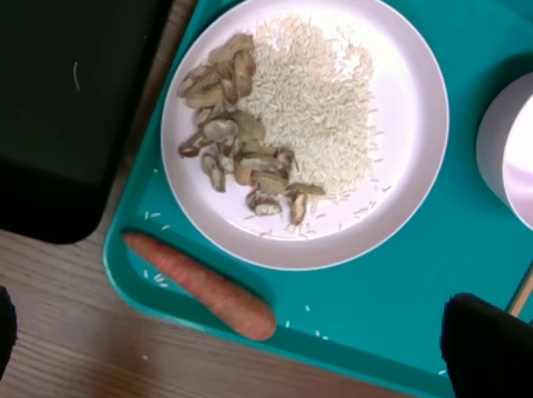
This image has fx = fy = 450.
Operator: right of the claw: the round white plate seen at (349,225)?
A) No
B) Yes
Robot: B
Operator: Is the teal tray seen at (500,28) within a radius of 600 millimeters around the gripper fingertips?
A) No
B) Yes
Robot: B
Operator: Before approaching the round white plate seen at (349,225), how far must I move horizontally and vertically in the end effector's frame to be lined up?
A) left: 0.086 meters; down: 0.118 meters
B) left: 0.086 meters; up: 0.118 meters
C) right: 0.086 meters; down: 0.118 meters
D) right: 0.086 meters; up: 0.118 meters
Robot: C
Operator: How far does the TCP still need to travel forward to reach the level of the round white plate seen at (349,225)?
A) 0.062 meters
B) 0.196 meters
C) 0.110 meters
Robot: B
